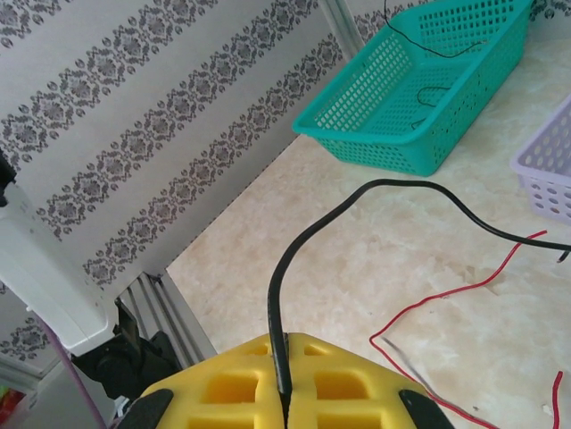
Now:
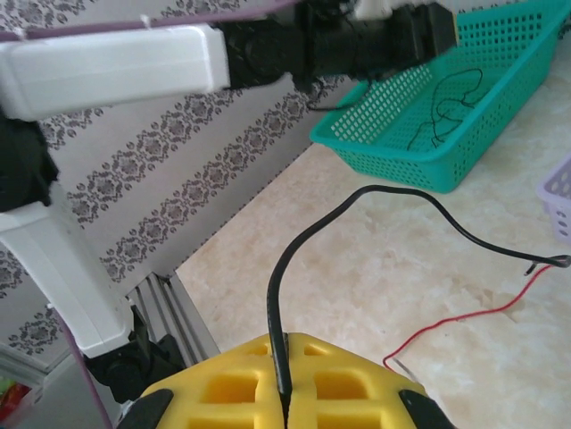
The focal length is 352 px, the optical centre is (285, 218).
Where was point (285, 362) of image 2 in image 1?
on the gripper
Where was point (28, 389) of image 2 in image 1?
[23, 395]
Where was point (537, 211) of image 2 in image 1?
[515, 187]
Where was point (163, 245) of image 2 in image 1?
[153, 244]
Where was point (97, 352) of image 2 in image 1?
[84, 349]
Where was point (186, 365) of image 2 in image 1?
[180, 361]
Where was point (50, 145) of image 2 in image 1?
[32, 147]
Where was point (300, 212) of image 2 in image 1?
[286, 203]
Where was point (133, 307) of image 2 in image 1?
[118, 302]
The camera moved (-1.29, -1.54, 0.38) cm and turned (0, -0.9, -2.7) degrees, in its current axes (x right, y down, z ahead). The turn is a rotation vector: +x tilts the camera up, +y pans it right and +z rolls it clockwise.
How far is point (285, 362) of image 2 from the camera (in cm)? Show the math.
Match in image 1: it moves with the camera, so can't triangulate
Depth by eye ~ 7.4 cm
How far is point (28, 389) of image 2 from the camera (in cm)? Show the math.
Match in image 1: (23, 395)
Lens distortion: small
Corrected for the turn = (23, 395) rotated by (0, 0.9, 2.7) degrees = (24, 381)
Shift in y = 381 - 389 = -8 px, too small to triangulate
Depth by eye ~ 69.5 cm
